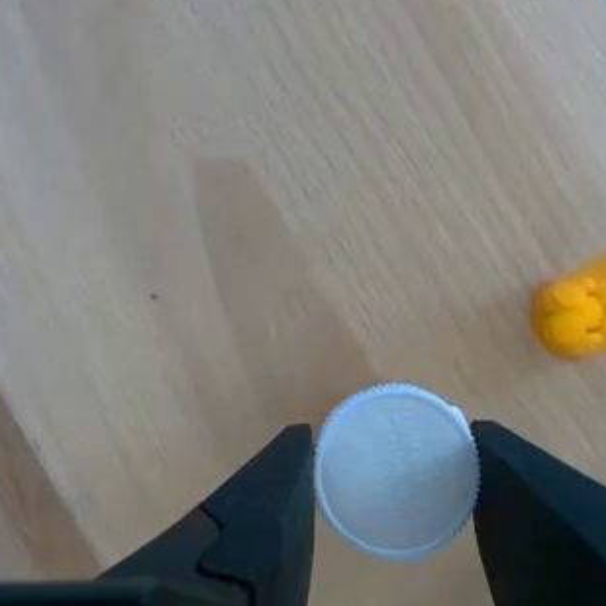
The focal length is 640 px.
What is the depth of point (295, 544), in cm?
8.1
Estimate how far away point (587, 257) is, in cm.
17.2
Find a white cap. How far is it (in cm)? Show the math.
Position in the image: (397, 454)
Endpoints: (396, 385), (396, 557)
Size in the image = 557 - 385 = 172 px
Real size: about 2.6 cm
Distance from the camera = focal length * real size / size in the image = 640 * 2.6 / 172 = 9.7 cm
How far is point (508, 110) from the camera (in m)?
0.175
